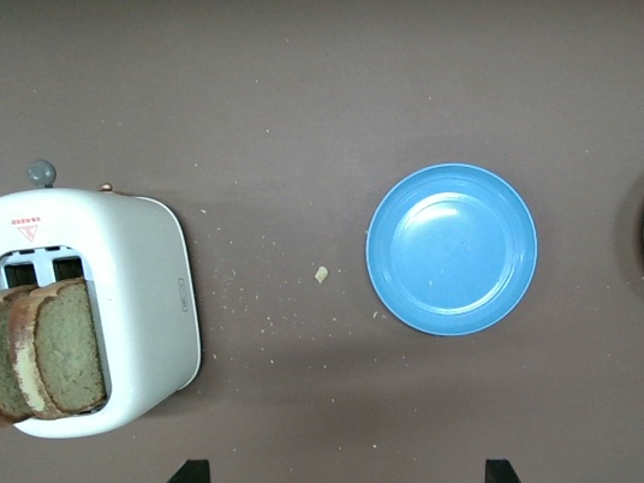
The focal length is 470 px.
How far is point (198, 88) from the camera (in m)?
0.54
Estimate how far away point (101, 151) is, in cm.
54.2
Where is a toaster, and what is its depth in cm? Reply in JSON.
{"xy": [119, 240], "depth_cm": 41.2}
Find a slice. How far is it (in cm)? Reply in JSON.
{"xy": [53, 341], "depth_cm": 35.8}
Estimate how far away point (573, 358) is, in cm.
58.0
